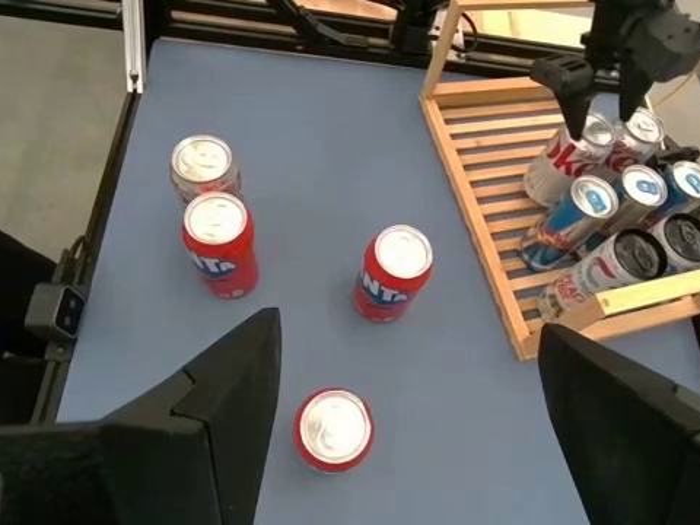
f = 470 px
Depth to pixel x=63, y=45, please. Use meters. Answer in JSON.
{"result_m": 1.641}

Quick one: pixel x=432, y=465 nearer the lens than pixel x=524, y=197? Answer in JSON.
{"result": true}

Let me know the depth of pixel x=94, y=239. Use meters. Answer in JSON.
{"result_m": 0.533}

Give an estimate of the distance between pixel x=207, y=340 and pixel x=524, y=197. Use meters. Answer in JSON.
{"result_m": 0.435}

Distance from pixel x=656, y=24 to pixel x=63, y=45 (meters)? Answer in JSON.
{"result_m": 1.813}

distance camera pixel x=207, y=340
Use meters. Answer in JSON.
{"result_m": 0.502}

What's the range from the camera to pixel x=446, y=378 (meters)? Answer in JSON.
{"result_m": 0.513}

